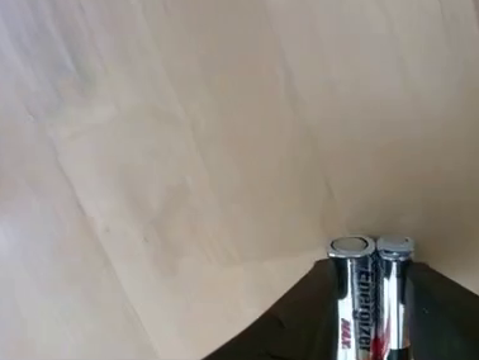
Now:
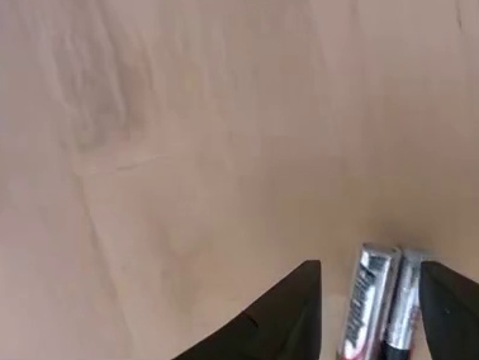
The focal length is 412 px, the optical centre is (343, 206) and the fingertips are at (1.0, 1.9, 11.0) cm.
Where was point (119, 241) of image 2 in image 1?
[99, 203]
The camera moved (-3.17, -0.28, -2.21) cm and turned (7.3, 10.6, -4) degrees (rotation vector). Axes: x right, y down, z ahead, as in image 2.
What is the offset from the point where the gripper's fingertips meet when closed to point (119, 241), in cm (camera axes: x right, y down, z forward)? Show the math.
Match in image 1: (99, 203)
Lens distortion: small
Without the rotation = (99, 203) rotated by (-7.3, -10.6, 4) degrees = (-21, 237)
Disparity in x = -21 - 119 = -140 px
Pixels from centre = -21 - 343 = -364 px
Depth = (focal length × move right - pixels from centre × move ahead) / disparity = (412 × (-3.17) - (-364) × (-2.21)) / (-140) = (-1306.04 - 804.44) / (-140) = -2110.48 / (-140) = 15.1 cm
Right of the camera = (x - centre x) × depth / focal length = (119 - 343) × 15.1 / 412 = -8.2 cm
Down from the camera = (y - centre y) × depth / focal length = (241 - 206) × 15.1 / 412 = 1.3 cm
Offset = (right, down, depth) - fingertips = (-8.2, 1.3, 15.1) - (1.0, 1.9, 11.0) = (-9.2, -0.6, 4.1) cm
If I closed now, would that point be between the fingertips? no
